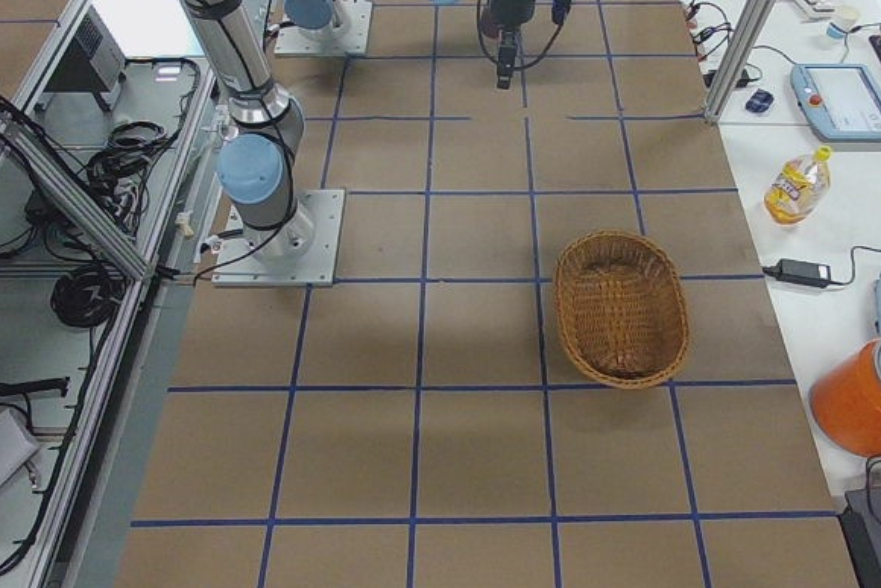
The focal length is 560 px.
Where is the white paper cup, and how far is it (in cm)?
(843, 18), 162.7 cm
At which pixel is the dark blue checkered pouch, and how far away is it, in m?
(760, 101), 1.524 m
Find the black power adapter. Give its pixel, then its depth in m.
(813, 274), 1.255 m
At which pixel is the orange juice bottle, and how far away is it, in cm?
(799, 183), 125.9 cm
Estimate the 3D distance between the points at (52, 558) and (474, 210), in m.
1.52
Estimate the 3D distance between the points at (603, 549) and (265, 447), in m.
0.62
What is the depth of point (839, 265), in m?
1.29
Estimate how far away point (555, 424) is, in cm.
102.4
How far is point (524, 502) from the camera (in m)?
0.96
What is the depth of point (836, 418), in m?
1.03
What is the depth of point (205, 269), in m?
1.19
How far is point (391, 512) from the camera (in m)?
0.95
